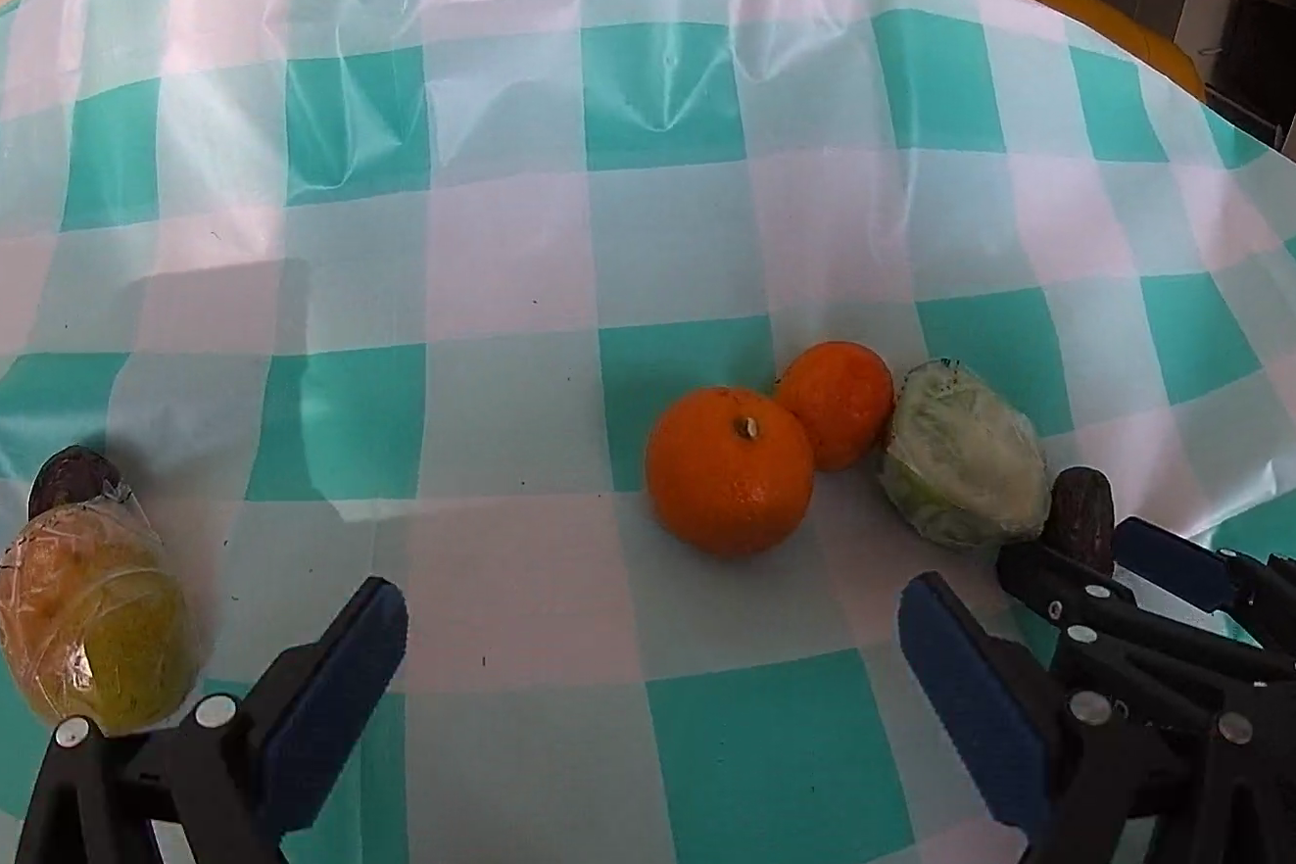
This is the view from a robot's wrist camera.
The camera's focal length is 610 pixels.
1. If air were blown at the dark fruit at pixel column 1079, row 528 from the photo's middle outward, which way would the dark fruit at pixel column 1079, row 528 be pushed, right or left?
right
2. To spot the dark fruit at pixel column 1079, row 528 near the end of an edge-to-edge sweep of the photo, should the sweep begin at the right or left edge?
left
